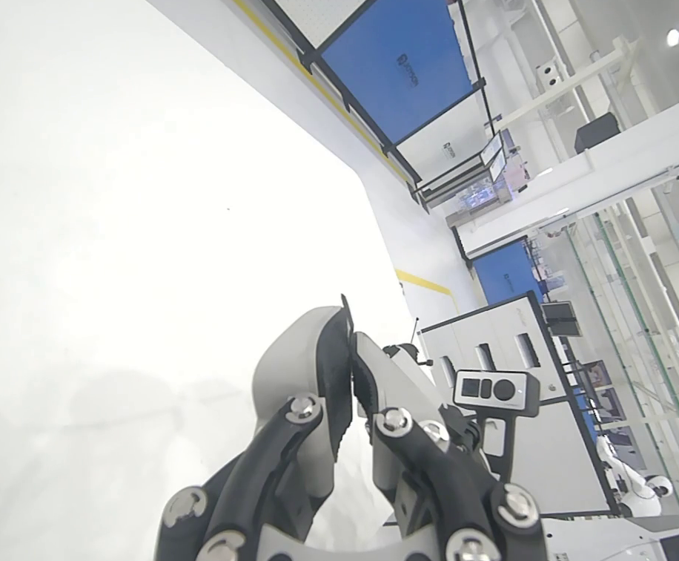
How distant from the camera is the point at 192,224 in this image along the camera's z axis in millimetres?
309

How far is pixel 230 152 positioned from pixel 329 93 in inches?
97.34

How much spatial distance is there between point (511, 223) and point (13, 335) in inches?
157.27

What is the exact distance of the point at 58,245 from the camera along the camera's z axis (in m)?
0.210

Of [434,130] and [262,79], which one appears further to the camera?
[434,130]

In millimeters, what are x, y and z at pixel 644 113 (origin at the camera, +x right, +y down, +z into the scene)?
(3245, -1767, 3738)

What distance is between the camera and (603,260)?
4.128 m

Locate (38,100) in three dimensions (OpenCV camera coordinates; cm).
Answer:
(-19.8, -11.7, 24.2)

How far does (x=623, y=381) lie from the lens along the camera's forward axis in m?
3.794

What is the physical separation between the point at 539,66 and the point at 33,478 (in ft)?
17.396

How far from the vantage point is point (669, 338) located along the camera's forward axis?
3.694 m

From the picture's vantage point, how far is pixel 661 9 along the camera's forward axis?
3.374m

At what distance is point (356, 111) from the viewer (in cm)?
278.6

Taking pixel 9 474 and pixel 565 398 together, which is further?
pixel 565 398

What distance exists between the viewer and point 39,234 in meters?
0.204

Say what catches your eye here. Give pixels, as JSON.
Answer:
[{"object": "thin black zip tie", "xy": [344, 305]}]

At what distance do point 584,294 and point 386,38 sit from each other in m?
3.630

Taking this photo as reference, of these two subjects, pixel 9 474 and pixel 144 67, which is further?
pixel 144 67
